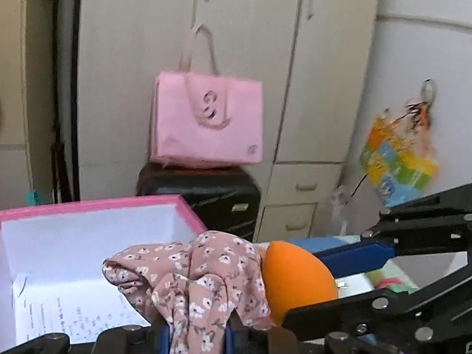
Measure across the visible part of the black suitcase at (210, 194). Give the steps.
Physical size ≈ 36.6 cm
Edge pixels: (138, 176), (259, 207)
Size in pixels = √((259 - 138)² + (207 - 176)²) = 125 px
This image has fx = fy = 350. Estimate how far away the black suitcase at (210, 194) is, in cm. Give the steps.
Depth = focal length · physical size / size in pixels = 350 · 36.6 / 125 = 102.5 cm
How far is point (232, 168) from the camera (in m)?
1.090
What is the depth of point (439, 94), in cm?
83.0
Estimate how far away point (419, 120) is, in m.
0.889
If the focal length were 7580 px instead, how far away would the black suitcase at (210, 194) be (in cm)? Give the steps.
Depth = focal length · physical size / size in pixels = 7580 · 36.6 / 125 = 2219.4 cm
